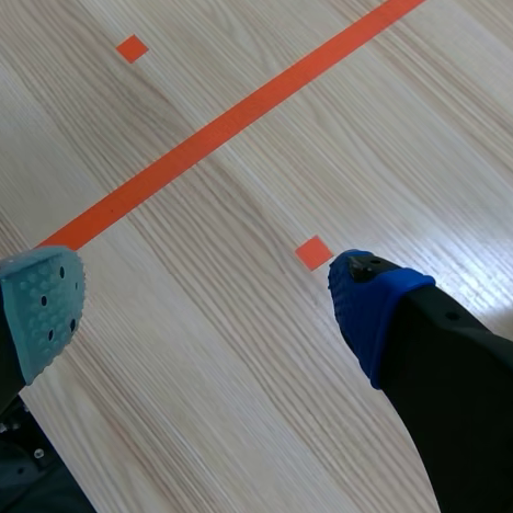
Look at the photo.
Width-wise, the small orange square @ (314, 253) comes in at 2cm.
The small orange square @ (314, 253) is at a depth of 30cm.
